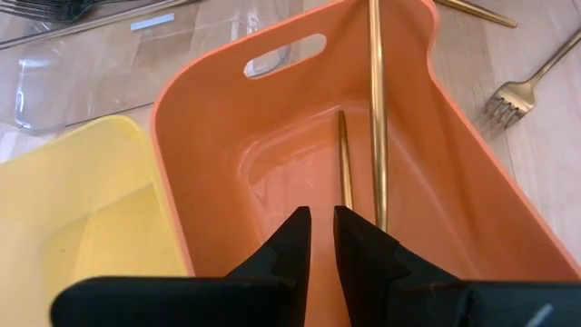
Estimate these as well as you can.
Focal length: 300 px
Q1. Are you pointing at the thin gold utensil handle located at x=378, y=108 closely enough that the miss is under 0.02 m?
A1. No

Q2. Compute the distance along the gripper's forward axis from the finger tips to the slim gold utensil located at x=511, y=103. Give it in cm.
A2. About 10.0 cm

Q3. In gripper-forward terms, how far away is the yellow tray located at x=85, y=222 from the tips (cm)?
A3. About 7.6 cm

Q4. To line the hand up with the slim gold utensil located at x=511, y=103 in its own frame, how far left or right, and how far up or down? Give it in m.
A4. Right by 0.135 m, up by 0.029 m

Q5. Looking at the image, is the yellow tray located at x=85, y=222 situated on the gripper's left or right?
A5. Left

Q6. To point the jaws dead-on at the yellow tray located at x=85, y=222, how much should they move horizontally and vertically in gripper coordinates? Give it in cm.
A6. Left by 15.1 cm, down by 4.8 cm

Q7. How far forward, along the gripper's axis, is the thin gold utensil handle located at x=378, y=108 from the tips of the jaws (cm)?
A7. About 4.2 cm

